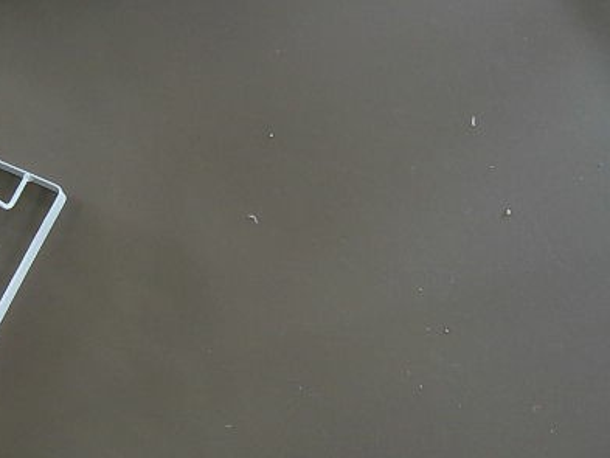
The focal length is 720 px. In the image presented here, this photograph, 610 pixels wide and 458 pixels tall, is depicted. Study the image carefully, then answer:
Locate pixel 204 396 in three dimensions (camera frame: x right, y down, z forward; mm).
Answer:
(-65, 108, 459)

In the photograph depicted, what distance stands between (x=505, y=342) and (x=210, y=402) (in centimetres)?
19.9

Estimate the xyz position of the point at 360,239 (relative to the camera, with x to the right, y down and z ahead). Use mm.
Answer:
(38, 8, 500)

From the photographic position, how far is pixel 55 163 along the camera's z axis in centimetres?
49.6

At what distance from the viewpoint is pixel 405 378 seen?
47.5 cm

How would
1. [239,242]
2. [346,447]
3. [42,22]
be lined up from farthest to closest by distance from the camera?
1. [42,22]
2. [239,242]
3. [346,447]

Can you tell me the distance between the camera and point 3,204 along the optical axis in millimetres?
461

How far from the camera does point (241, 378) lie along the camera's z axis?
18.31 inches

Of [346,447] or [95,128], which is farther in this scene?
[95,128]

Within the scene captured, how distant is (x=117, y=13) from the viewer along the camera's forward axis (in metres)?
0.535

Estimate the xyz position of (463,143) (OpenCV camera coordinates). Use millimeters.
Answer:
(114, -61, 529)

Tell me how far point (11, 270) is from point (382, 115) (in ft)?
0.919

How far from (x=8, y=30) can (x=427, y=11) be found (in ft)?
1.030

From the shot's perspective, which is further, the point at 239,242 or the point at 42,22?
the point at 42,22

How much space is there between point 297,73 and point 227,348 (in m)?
0.208

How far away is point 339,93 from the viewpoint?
0.532 metres

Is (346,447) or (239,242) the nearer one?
(346,447)

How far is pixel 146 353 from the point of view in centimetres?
46.4

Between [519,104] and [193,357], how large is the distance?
0.299m

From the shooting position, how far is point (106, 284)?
1.555ft

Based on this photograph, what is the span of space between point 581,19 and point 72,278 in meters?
0.425

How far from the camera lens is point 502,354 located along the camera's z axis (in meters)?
0.486

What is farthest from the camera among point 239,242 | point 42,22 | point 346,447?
point 42,22
